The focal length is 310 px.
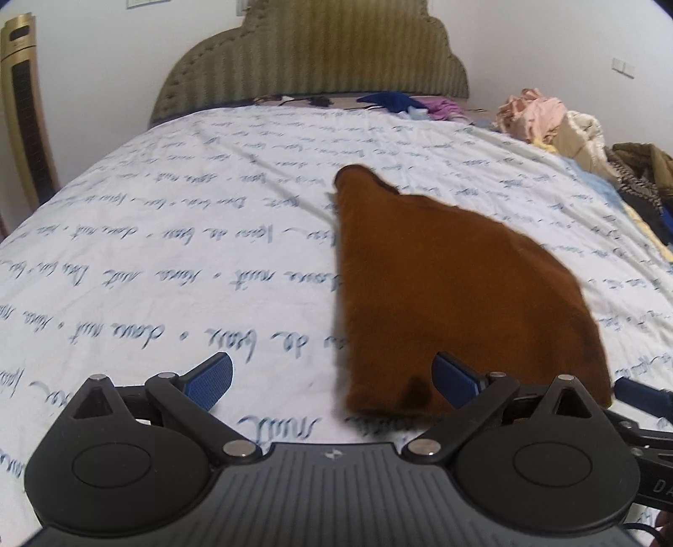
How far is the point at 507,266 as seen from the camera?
0.232 m

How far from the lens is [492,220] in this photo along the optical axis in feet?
1.020

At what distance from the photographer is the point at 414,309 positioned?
19.0cm

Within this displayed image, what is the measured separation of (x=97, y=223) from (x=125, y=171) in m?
0.146

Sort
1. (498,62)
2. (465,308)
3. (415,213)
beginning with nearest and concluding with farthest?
(465,308)
(415,213)
(498,62)

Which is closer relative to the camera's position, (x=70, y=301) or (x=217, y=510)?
(x=217, y=510)

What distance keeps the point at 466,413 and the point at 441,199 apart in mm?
373

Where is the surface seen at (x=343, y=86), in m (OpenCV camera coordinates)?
(0.051, -0.933, 1.315)

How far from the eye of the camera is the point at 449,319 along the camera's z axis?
0.187m

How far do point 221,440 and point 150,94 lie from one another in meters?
1.252

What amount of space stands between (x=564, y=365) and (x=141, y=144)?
0.754 metres

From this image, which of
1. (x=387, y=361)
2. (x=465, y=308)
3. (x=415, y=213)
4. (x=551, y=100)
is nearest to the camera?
(x=387, y=361)

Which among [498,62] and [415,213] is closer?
[415,213]

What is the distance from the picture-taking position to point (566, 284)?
0.721ft

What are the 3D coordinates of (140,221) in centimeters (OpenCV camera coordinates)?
(-21.5, -6.6, 30.1)

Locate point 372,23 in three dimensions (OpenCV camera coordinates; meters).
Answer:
(0.193, -1.267, 1.160)

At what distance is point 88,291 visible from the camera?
218mm

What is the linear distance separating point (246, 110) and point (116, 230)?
51.5cm

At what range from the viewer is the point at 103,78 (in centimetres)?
70.5

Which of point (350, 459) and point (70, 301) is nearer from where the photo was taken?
point (350, 459)

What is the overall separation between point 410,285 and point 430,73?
6.459 ft

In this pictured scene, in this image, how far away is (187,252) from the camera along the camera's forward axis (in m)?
0.271

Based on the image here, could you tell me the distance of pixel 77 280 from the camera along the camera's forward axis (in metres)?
0.223
